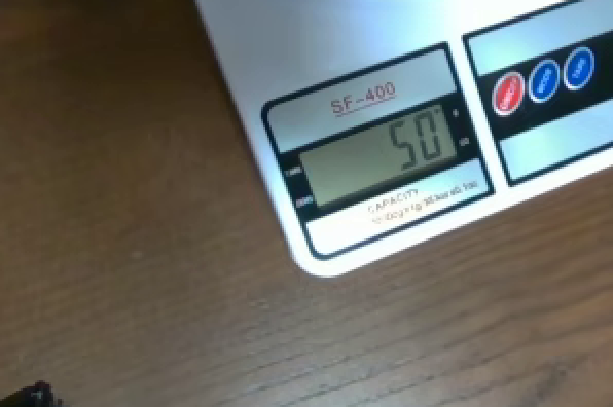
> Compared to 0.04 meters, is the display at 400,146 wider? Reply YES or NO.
NO
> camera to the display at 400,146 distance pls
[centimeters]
about 22.6 centimeters
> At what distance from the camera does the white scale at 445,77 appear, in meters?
about 0.228 meters
